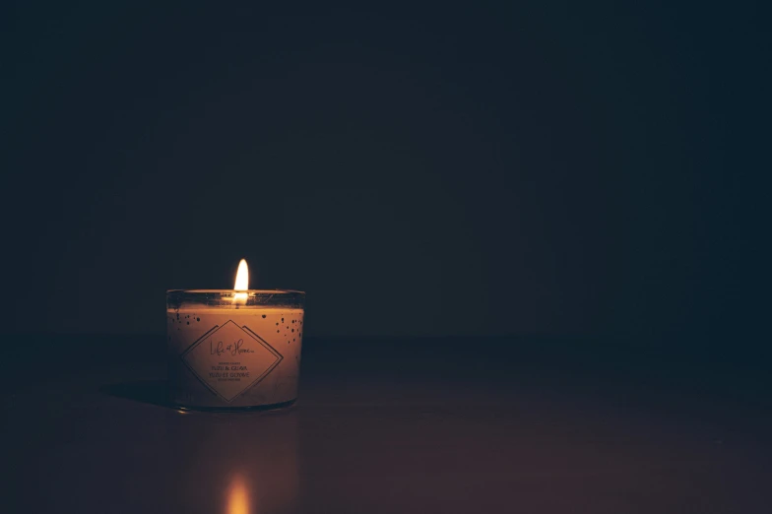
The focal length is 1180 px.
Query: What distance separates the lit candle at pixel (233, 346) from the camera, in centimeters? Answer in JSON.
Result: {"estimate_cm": 69.0}
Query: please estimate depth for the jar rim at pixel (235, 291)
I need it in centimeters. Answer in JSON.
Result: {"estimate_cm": 69.9}
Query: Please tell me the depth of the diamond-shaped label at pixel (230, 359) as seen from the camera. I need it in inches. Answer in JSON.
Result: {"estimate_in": 27.1}
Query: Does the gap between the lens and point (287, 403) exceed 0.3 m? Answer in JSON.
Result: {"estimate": true}
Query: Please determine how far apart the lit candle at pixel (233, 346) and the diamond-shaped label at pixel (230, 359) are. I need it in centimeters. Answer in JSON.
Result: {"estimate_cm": 0.9}
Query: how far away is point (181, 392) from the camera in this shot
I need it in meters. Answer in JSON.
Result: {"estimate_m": 0.702}
